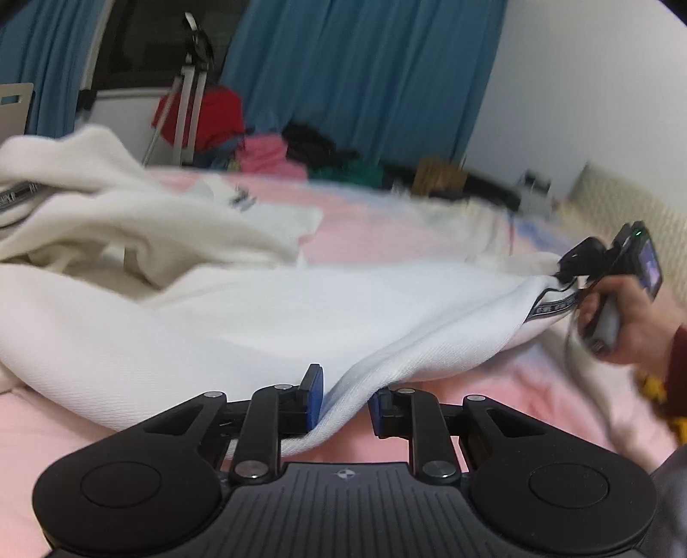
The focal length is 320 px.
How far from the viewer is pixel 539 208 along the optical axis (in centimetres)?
164.6

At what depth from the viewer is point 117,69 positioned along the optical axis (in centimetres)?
105.0

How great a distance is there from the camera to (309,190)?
0.738m

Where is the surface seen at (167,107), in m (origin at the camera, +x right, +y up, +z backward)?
(-0.725, 0.787, -0.990)

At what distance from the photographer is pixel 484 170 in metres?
1.945

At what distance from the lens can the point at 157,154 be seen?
1.401 metres

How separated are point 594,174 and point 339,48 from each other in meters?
1.570

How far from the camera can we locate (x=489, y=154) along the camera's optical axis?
73.51 inches

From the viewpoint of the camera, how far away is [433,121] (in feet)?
5.976

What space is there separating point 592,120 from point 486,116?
787mm

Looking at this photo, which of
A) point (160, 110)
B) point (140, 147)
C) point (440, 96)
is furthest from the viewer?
point (440, 96)

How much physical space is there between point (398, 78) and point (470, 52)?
2.116 feet

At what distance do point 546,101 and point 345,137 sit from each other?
50.44 inches

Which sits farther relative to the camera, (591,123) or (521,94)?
(521,94)

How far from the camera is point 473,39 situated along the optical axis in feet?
4.963

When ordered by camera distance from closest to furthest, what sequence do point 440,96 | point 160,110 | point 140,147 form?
1. point 160,110
2. point 140,147
3. point 440,96

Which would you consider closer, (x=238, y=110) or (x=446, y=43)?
(x=238, y=110)

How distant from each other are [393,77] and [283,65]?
0.657 metres

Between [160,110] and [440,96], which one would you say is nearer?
[160,110]

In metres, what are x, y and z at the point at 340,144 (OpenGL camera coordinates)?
(-0.028, 0.918, -1.741)

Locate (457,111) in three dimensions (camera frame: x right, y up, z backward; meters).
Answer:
(0.767, 1.286, -1.834)

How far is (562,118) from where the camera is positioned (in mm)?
1327

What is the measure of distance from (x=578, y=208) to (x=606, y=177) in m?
0.272
